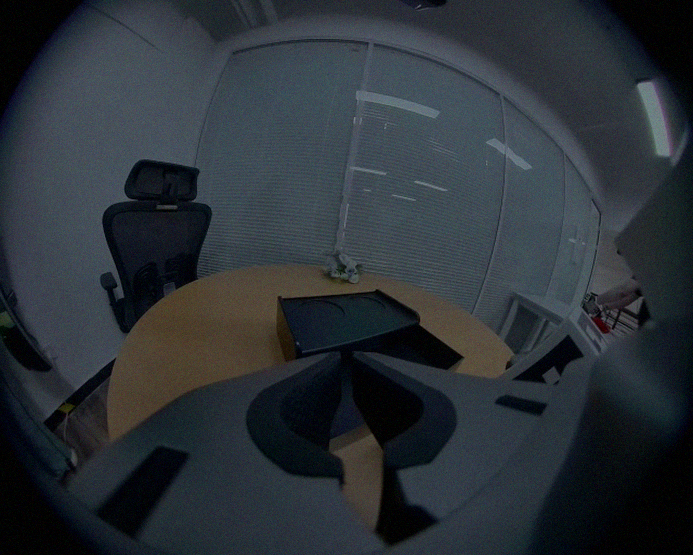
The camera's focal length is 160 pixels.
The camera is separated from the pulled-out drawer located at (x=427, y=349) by 254 millimeters.
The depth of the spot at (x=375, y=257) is 910 millimeters.
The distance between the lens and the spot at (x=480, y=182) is 778 millimeters.
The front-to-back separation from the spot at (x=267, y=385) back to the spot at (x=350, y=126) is 644 millimeters.
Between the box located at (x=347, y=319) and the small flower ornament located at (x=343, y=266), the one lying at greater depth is the small flower ornament.
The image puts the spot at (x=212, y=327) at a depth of 249 millimeters.
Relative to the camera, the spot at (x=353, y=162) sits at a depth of 764 millimeters.
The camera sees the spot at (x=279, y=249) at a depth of 891 millimeters.
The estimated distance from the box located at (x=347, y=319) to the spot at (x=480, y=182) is 1200 millimeters.
